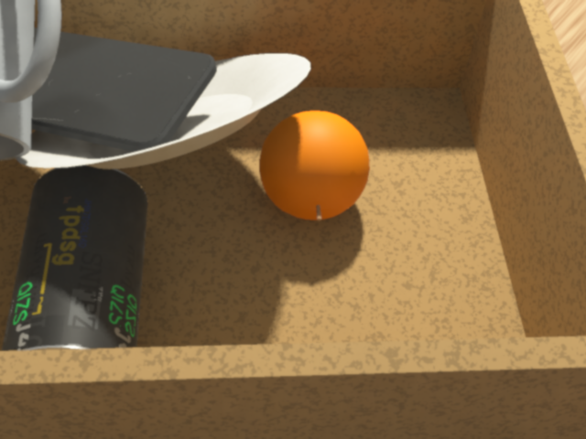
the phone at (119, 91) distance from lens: 417 mm
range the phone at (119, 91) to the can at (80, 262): 98 mm
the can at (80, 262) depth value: 384 mm
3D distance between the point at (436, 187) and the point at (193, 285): 178 mm
